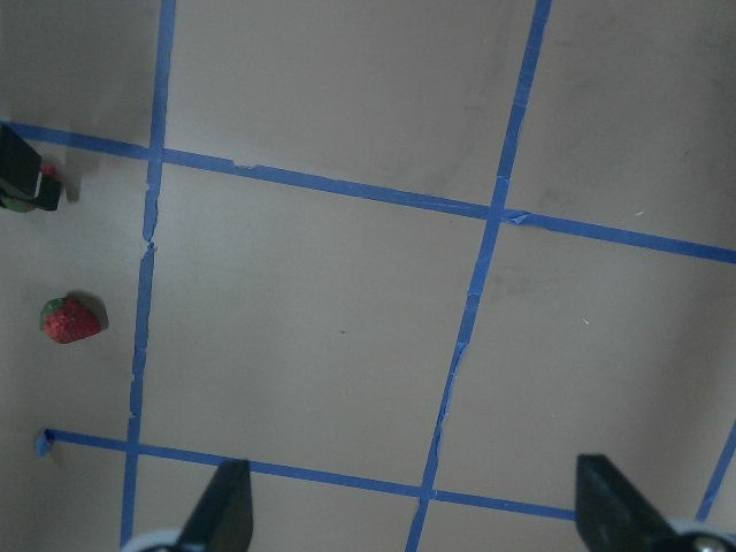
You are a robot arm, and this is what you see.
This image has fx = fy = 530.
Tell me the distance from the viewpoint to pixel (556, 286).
15.6 in.
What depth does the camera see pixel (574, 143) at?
14.5 in.
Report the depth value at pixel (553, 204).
15.0 in.
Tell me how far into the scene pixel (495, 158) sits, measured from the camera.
14.6 in.
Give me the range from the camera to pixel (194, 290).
15.6 in.
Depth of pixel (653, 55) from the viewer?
13.9 in.
